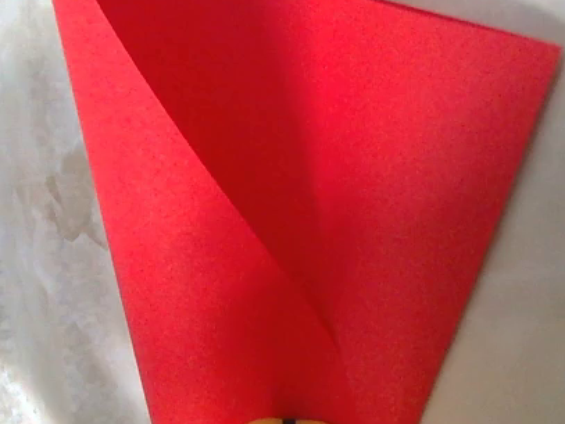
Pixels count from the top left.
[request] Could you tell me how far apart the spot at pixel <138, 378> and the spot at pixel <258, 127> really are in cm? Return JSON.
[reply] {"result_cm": 9.4}
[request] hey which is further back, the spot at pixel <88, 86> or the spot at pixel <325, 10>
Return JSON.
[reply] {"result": "spot at pixel <88, 86>"}
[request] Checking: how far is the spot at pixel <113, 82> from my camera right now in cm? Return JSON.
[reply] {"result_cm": 9.2}
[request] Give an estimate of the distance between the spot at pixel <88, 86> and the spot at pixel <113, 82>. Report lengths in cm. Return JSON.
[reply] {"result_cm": 0.8}
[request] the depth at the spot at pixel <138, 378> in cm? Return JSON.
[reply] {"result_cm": 14.6}
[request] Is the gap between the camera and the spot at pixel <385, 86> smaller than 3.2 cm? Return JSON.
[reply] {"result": false}
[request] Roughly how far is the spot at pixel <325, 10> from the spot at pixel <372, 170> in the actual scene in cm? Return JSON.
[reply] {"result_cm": 2.2}
